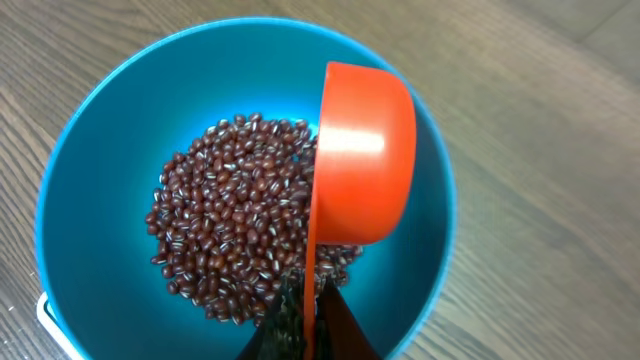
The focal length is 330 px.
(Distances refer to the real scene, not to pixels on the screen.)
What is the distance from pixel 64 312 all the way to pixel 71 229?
3.5 cm

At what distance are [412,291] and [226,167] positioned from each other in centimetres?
11.7

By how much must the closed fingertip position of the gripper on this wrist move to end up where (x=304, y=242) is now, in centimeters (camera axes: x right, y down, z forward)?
(-0.7, 0.0, 8.1)

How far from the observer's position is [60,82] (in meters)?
0.256

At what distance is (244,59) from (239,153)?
5.2 cm

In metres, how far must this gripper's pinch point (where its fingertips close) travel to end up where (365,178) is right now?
0.038

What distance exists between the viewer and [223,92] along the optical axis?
0.611ft

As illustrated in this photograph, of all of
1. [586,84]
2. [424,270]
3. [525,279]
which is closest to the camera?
[424,270]

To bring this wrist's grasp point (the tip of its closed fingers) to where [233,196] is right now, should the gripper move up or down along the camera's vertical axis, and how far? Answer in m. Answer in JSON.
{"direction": "up", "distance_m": 0.025}

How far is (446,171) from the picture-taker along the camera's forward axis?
0.132 metres

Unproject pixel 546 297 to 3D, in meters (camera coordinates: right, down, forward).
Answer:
(0.158, 0.082, 0.221)

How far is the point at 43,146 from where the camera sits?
24.0 centimetres

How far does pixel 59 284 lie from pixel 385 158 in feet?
0.423

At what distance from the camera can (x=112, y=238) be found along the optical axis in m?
0.156

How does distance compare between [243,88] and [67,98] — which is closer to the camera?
[243,88]

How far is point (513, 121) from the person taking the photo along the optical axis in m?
0.261

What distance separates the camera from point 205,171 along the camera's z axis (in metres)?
0.186

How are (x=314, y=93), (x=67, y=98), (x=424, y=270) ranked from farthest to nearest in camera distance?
(x=67, y=98) > (x=314, y=93) > (x=424, y=270)

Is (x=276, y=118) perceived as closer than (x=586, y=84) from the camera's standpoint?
Yes

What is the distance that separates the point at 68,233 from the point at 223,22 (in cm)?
11.5

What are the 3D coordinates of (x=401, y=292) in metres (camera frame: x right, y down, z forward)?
(0.037, 0.050, 0.142)

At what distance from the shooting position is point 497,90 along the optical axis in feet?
0.884

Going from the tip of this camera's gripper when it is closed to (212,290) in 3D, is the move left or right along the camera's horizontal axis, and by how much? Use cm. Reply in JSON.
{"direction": "left", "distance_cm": 5.4}

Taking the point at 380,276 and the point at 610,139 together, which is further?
the point at 610,139

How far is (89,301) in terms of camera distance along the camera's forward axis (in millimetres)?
129

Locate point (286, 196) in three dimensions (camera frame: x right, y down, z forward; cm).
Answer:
(-1.7, 1.0, 18.1)

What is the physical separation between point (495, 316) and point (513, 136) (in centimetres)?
13.8
